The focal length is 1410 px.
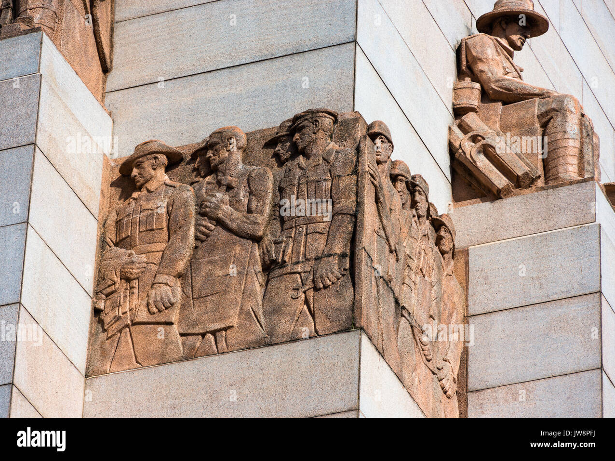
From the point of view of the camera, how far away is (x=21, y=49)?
1435 centimetres

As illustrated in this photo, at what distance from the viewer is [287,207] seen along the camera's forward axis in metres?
13.8

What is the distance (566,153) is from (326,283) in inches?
183

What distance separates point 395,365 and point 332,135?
93.6 inches

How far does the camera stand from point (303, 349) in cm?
1294

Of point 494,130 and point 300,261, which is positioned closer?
point 300,261

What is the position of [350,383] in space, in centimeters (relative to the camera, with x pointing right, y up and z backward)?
(38, -136, -1259)

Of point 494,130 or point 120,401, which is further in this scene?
point 494,130

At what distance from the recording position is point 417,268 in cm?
1482

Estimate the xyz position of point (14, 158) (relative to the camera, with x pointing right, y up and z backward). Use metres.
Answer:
(-2.84, 0.70, -13.68)

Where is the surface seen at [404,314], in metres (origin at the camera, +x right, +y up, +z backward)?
(0.97, -0.84, -14.11)

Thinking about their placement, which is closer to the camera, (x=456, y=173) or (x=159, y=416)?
(x=159, y=416)

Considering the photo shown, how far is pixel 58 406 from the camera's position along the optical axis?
43.0 feet

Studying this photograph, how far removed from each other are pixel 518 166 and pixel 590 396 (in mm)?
3139

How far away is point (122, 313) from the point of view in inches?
540

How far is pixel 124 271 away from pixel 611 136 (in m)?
10.1

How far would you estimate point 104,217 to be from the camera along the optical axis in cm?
1452

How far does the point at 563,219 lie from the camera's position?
52.0ft

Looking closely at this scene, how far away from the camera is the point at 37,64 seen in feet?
46.5

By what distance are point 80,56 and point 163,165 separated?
1629 mm

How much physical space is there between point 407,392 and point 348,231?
5.61 ft
